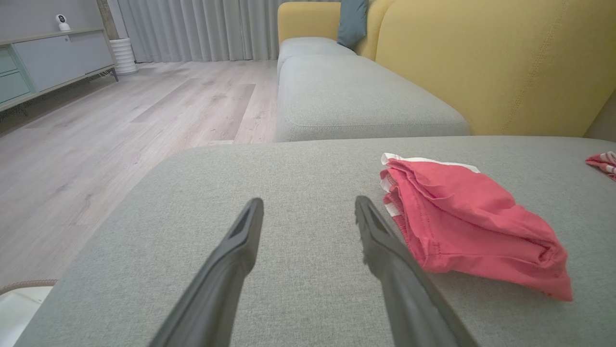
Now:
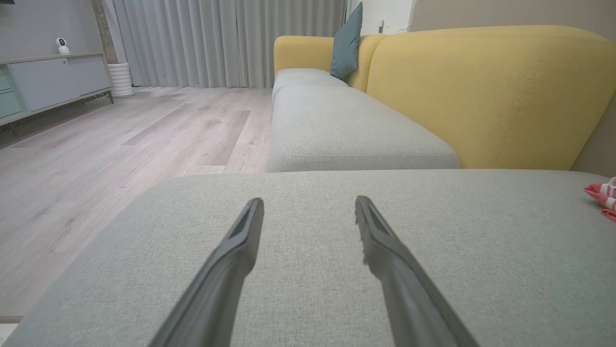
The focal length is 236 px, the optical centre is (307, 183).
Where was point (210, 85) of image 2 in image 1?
[213, 58]
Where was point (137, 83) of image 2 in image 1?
[140, 59]
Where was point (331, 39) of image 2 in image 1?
[338, 5]
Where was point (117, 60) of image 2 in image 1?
[118, 35]
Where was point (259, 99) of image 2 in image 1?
[263, 71]
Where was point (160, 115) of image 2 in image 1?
[165, 91]
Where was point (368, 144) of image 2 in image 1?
[376, 113]
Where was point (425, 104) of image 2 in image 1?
[436, 71]
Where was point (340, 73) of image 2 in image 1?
[348, 41]
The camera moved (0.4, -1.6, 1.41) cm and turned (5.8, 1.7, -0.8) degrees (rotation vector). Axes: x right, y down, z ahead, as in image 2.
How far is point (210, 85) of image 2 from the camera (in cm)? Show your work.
In image 1: (213, 58)
Lens distortion: small
Without the rotation = (213, 58) rotated by (-5.8, -1.7, 0.8) degrees = (211, 85)
Disparity in x = 211 - 210 = 1 px, too small to triangulate
Estimated depth: about 347.4 cm
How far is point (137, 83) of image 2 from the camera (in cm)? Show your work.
In image 1: (140, 59)
Lens distortion: too large to triangulate
Estimated depth: about 336.3 cm
